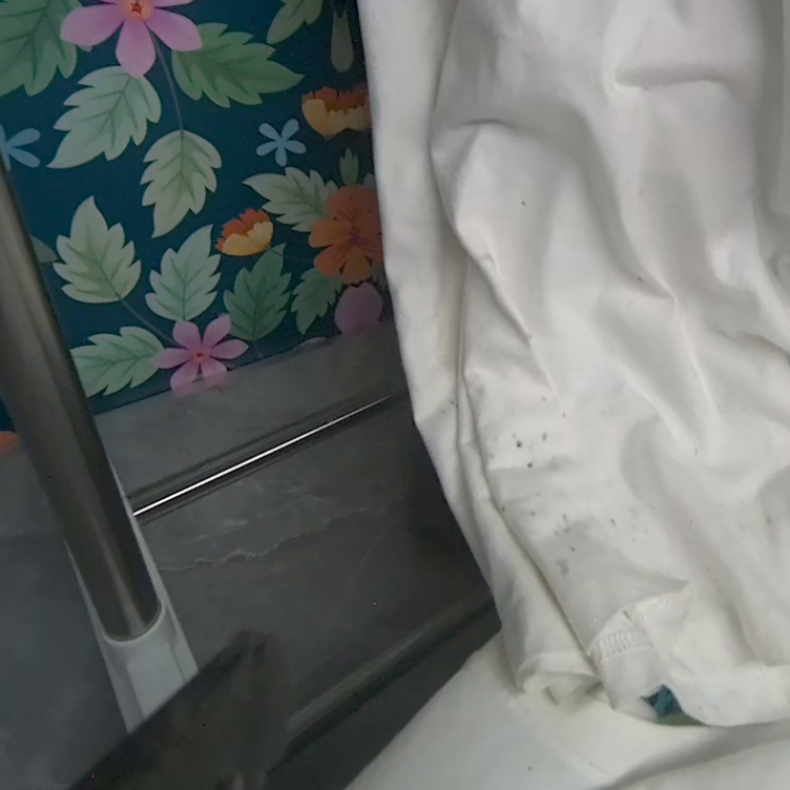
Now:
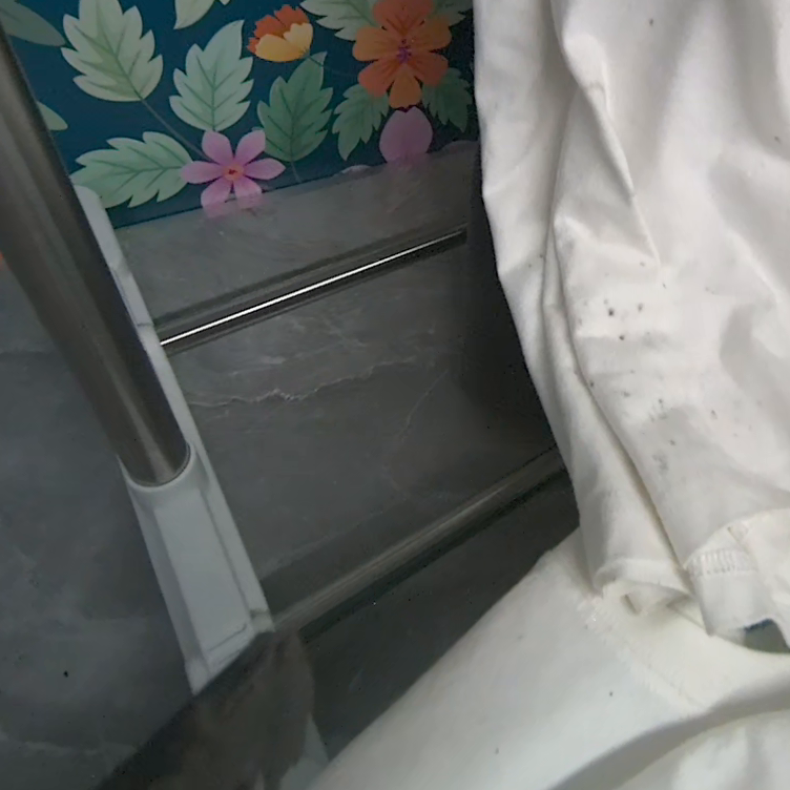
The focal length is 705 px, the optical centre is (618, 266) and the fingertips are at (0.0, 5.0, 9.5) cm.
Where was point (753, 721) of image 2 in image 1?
[653, 780]
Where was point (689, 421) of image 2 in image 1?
[590, 531]
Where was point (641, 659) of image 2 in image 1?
[558, 738]
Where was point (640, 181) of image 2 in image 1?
[534, 327]
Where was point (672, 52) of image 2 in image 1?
[544, 222]
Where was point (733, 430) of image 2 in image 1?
[632, 535]
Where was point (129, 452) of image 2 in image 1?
[107, 608]
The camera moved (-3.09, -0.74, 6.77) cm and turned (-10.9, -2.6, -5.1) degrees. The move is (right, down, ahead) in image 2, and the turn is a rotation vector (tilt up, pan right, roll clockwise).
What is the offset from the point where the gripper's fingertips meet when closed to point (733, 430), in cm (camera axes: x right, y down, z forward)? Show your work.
Match in image 1: (632, 535)
Lens distortion: small
With the camera's turn undone = (632, 535) rotated by (10.9, 2.6, 5.1) degrees = (646, 392)
Shift in x = 646 − 733 = -87 px
Pixels from centre = 646 − 618 = 28 px
Depth = (focal length × move right − pixels from centre × move ahead) ÷ shift = (705 × (-3.09) − 28 × 6.77) ÷ (-87) = (-2178.45 − 189.56) ÷ (-87) = -2368.01 ÷ (-87) = 27.2 cm
Right of the camera ≈ 4.5 cm
Down from the camera ≈ 5.9 cm
Offset = (right, down, depth) − fingertips = (4.5, 5.9, 27.2) − (0.0, 5.0, 9.5) = (4.5, 0.9, 17.7) cm
Between the fingers? no
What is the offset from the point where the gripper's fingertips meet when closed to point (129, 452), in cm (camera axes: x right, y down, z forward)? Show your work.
Match in image 1: (107, 608)
Lens distortion: small, but non-square pixels can throw off triangulation
Depth by eye ≈ 26.3 cm
Right of the camera ≈ -18.2 cm
Down from the camera ≈ 6.5 cm
Offset = (right, down, depth) − fingertips = (-18.2, 6.5, 26.3) − (0.0, 5.0, 9.5) = (-18.2, 1.5, 16.8) cm
Between the fingers? no
